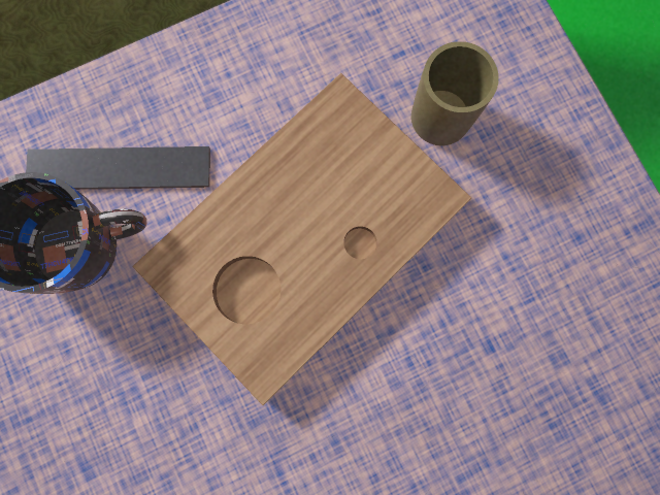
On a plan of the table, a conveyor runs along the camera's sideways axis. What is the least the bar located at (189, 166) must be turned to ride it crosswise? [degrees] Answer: 89 degrees.
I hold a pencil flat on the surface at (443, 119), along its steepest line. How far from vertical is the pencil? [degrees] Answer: 1 degree.
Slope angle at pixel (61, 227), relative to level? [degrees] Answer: 0 degrees.
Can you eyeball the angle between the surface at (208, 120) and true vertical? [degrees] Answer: 90 degrees.
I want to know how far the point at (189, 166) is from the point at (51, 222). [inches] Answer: 5 inches.
